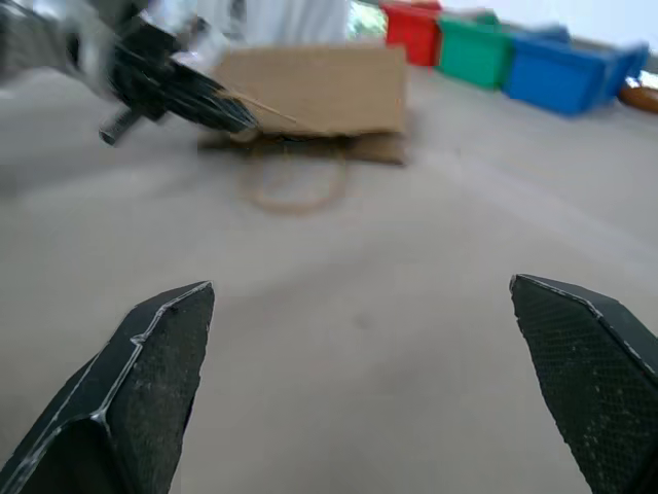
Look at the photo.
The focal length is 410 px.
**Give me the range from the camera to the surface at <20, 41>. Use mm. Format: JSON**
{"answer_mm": 304}

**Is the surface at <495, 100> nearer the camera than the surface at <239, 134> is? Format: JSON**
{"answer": false}

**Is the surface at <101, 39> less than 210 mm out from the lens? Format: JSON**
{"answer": false}

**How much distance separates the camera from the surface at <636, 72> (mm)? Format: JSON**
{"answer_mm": 524}

